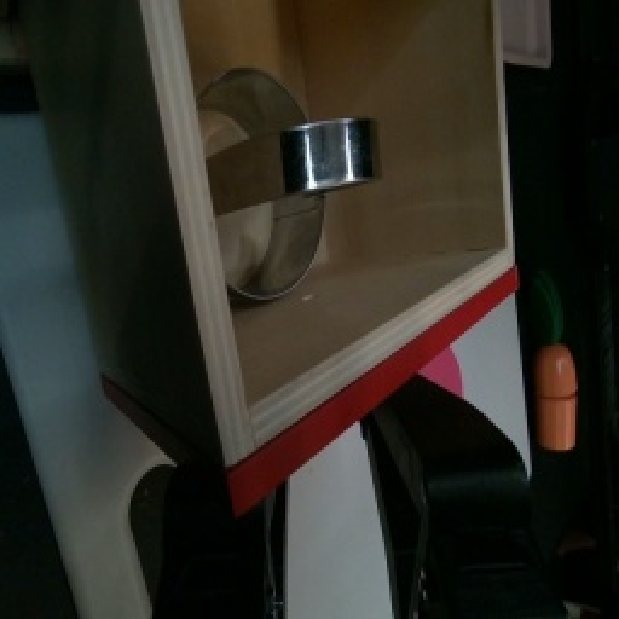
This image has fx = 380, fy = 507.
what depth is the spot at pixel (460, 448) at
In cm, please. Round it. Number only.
8
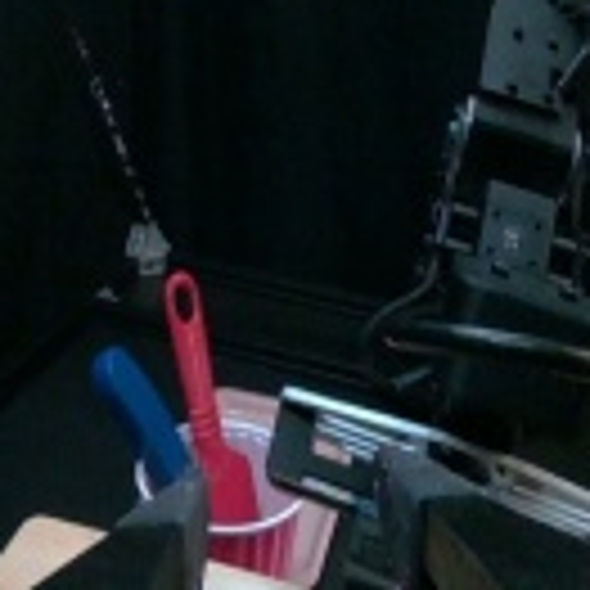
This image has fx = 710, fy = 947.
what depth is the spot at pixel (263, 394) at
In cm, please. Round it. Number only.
65
